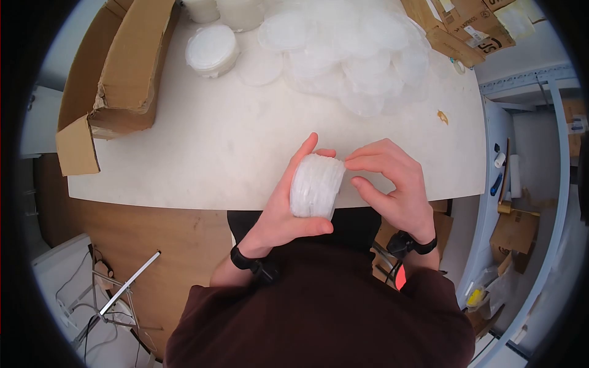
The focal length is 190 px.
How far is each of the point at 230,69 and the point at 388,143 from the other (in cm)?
29.2

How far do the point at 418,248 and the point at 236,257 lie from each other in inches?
12.63

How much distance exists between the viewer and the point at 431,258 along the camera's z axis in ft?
1.014

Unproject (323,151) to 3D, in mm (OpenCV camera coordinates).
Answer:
(25, -39, 267)

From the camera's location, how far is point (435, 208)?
99.9cm

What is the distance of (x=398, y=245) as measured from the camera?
27.3 cm

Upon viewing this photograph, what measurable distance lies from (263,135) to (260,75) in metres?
0.110

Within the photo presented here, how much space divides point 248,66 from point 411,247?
434 millimetres

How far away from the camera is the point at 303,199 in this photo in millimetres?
217

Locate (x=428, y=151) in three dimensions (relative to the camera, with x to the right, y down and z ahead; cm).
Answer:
(27.7, -6.2, 36.2)

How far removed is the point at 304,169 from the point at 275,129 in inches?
4.97

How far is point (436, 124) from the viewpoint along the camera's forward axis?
14.10 inches

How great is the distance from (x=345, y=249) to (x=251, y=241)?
0.901ft

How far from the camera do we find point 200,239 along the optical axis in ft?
3.373

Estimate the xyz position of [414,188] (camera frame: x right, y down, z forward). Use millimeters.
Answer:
(128, 12, 196)

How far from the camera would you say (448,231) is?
103.7 cm

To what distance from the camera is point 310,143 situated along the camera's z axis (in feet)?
0.809

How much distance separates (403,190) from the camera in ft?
0.655
